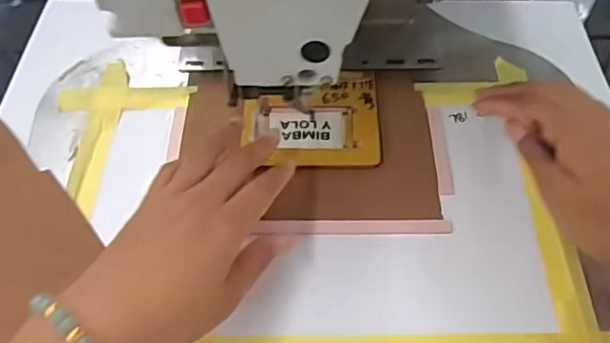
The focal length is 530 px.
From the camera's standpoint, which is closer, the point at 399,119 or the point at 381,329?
the point at 381,329

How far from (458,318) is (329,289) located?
0.09 metres

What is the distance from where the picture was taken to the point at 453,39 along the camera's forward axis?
49.0 centimetres

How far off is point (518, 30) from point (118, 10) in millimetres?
357

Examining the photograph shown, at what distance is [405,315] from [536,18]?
12.36 inches

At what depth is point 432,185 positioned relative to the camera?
0.39 metres

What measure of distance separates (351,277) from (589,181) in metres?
0.15

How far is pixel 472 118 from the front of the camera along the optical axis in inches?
16.56

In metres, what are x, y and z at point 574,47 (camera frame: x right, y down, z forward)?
(0.237, -0.110, 0.465)

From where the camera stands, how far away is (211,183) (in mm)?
312

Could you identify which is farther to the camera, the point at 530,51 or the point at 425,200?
the point at 530,51

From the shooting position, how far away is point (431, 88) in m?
0.44

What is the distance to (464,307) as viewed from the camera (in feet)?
1.13

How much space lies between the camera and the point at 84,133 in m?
0.42

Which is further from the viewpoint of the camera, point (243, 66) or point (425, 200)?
point (425, 200)

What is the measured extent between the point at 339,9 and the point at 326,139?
137 mm

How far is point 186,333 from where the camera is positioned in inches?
10.80

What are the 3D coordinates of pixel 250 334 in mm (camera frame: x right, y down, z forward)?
(-33, 99, 322)

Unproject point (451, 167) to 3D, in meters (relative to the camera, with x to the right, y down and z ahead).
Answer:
(0.110, -0.003, 0.396)

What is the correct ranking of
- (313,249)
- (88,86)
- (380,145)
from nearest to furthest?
(313,249) < (380,145) < (88,86)

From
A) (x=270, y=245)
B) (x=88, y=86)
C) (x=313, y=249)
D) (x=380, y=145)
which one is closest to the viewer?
(x=270, y=245)

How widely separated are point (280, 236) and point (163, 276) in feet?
0.27

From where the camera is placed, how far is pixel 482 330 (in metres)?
0.34
